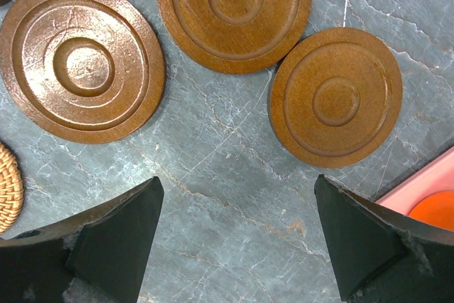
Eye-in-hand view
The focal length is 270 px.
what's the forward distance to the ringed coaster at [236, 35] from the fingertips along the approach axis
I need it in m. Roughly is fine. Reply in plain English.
The ringed coaster at [236, 35] lies ahead of the gripper tips, along the gripper axis, by 0.11 m.
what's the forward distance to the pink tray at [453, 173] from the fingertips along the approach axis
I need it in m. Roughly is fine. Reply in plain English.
The pink tray at [453, 173] lies ahead of the gripper tips, along the gripper axis, by 0.06 m.
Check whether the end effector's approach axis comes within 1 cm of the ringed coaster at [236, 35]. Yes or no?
No
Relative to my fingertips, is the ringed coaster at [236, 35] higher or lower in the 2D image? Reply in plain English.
In the 2D image, the ringed coaster at [236, 35] appears higher than the fingertips.
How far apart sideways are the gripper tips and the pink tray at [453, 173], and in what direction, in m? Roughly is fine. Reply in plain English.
I need to move sideways to line up with the pink tray at [453, 173], and the move is 0.20 m to the right.
